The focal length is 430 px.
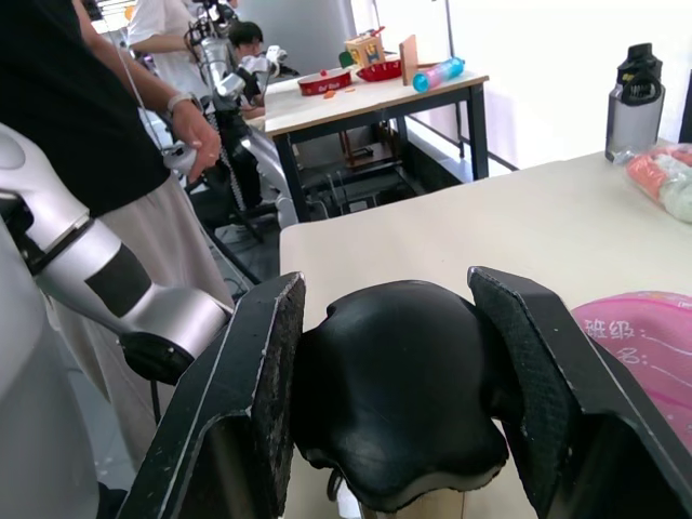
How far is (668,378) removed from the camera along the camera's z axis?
10.62 inches

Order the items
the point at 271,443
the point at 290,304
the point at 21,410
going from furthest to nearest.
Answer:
1. the point at 21,410
2. the point at 290,304
3. the point at 271,443

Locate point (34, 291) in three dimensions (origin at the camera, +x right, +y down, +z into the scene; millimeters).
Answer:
(-219, 24, 292)

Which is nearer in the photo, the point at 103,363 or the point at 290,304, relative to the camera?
the point at 290,304

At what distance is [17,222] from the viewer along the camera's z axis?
30.0 centimetres

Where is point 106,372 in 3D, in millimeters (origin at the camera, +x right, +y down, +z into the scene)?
(-443, 211, 771)

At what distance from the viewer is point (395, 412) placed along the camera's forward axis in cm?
6.9

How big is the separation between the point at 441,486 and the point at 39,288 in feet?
1.186

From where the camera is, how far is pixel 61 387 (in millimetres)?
303

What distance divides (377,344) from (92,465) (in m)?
0.368

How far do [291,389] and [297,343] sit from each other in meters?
0.011

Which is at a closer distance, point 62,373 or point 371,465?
point 371,465

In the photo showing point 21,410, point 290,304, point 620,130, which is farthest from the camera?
point 620,130

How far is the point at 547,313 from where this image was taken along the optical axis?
0.231 feet

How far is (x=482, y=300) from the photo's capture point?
0.090 metres

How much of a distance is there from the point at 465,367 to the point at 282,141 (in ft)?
4.900

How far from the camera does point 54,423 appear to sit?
288mm

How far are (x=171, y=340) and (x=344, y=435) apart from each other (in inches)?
11.70

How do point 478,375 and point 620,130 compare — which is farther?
point 620,130

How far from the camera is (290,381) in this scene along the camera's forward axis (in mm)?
81

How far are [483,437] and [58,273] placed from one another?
345mm

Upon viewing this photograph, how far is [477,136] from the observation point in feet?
4.939

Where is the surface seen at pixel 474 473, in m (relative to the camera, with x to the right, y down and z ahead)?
(0.020, 0.034, 0.066)
